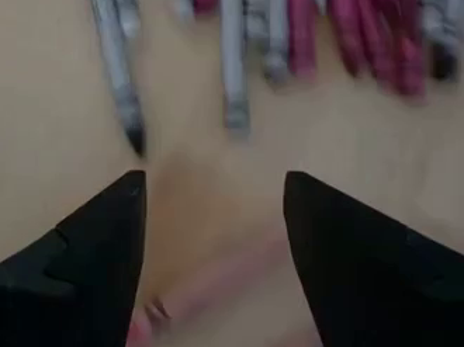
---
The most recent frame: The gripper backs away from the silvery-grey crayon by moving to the right.
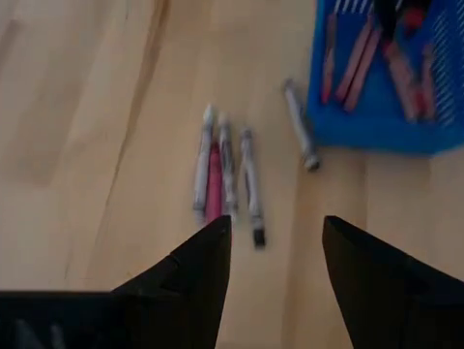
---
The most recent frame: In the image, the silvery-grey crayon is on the right.
